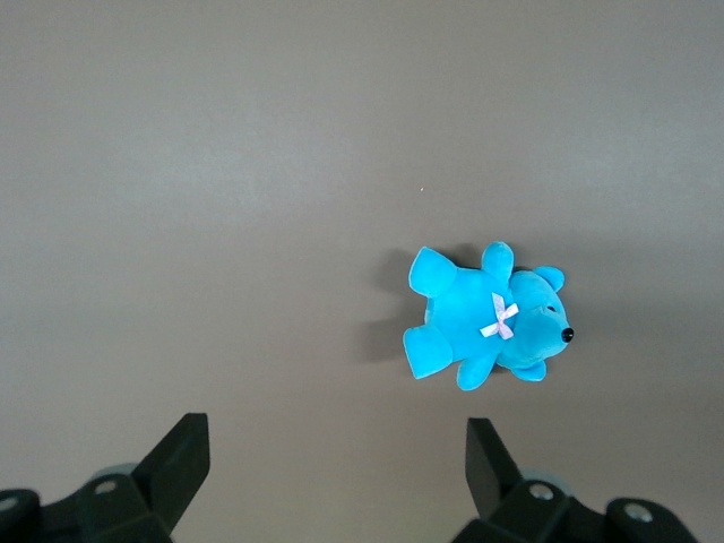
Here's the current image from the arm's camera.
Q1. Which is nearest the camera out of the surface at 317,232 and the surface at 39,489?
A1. The surface at 317,232 is closer to the camera.

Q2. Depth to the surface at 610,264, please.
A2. About 52cm.

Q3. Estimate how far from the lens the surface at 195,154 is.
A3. About 52cm from the camera.

